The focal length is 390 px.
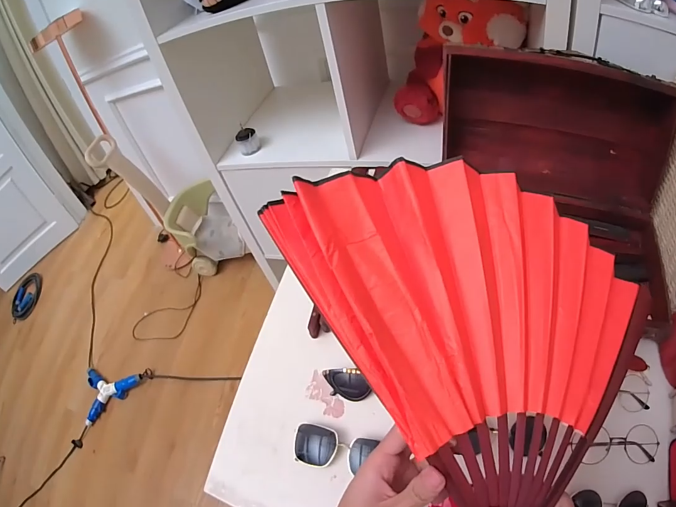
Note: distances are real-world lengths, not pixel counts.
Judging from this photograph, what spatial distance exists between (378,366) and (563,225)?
23.8 cm

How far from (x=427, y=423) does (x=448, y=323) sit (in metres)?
0.067

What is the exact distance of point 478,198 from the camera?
28.1cm

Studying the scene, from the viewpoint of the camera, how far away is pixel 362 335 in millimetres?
223

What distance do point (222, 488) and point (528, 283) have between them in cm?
44.2

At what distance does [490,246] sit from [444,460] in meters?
0.160

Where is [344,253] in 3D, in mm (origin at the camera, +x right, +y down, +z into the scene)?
(4, 0, 242)

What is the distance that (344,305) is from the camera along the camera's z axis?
0.228 meters

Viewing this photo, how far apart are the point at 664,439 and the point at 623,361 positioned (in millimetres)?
219

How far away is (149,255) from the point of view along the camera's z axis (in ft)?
5.961

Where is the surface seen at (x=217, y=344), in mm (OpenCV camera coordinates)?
(-469, 344, 1405)

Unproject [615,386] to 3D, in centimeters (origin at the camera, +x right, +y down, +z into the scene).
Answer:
(24.3, 11.4, 25.8)

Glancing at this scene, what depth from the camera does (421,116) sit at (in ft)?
2.459

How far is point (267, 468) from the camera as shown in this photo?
0.430 metres

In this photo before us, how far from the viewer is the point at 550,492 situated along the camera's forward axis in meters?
0.212

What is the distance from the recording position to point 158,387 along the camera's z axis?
134.1 cm

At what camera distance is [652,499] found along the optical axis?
276 millimetres

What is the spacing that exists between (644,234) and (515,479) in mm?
514
